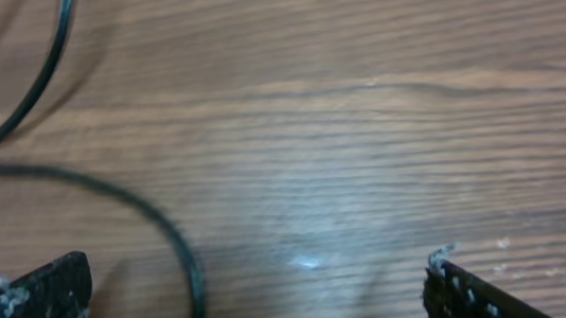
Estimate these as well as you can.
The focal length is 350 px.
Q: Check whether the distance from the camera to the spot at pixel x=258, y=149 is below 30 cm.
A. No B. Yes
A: B.
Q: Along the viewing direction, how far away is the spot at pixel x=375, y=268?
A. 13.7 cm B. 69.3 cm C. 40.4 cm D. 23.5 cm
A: A.
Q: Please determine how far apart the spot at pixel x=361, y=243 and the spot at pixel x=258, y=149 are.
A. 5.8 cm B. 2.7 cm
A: A.
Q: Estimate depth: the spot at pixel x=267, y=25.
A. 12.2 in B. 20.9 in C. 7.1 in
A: C.
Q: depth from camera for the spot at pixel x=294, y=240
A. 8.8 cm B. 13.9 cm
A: B.
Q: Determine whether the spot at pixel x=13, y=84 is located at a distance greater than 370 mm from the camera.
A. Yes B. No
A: B.
